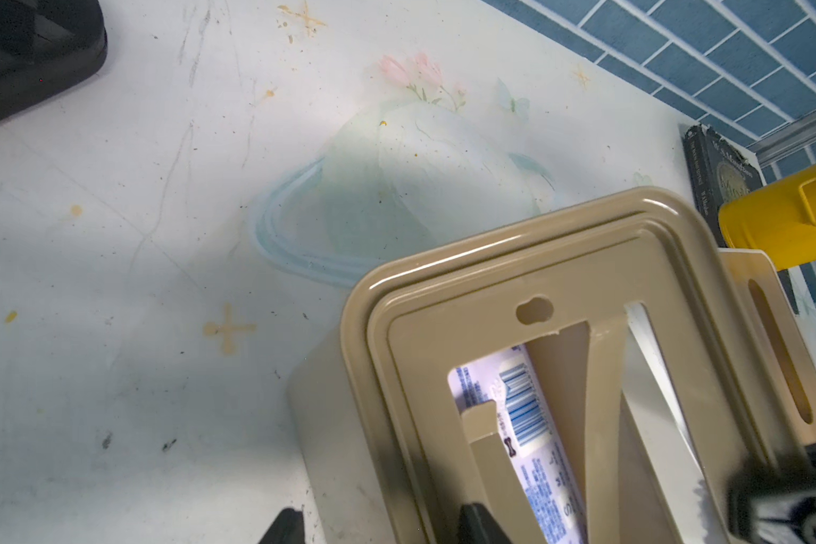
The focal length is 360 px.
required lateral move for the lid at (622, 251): right
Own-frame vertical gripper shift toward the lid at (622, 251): up
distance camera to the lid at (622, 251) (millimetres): 117
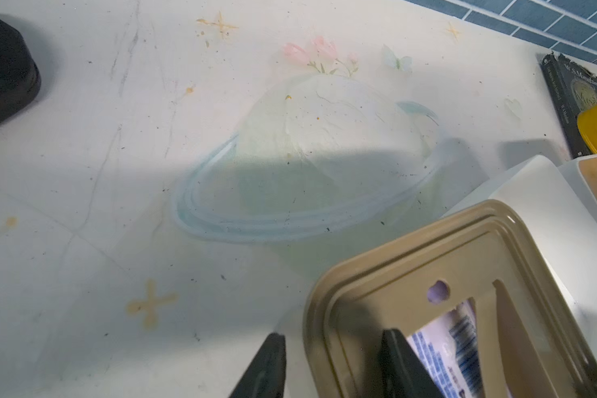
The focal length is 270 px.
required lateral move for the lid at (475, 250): right
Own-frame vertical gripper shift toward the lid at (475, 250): up
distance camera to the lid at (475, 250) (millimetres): 114
